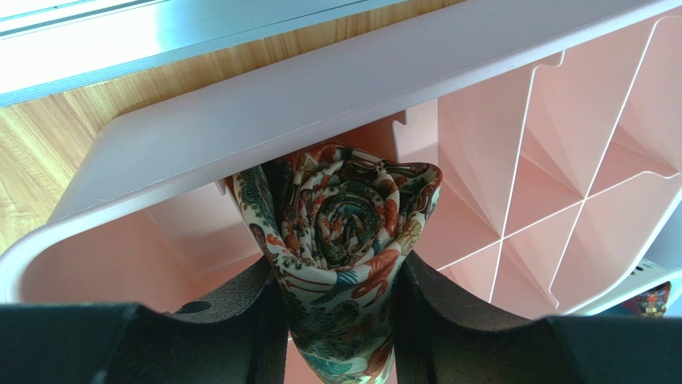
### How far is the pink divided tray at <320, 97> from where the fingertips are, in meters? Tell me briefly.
The pink divided tray at <320, 97> sits 0.06 meters from the gripper's fingertips.

